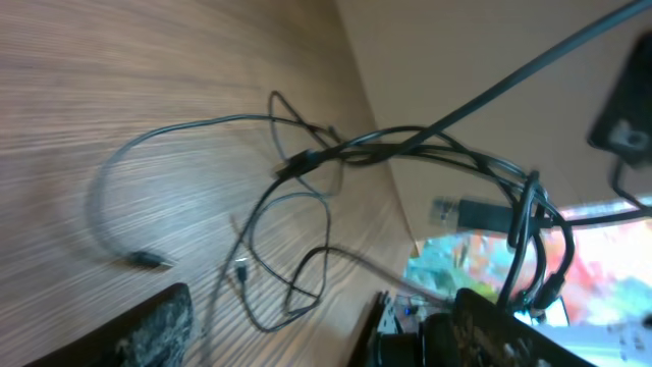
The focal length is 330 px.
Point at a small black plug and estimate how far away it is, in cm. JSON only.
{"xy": [144, 259], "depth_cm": 23.8}
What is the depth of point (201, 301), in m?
0.272
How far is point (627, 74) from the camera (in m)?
0.180
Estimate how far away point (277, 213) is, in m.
0.403
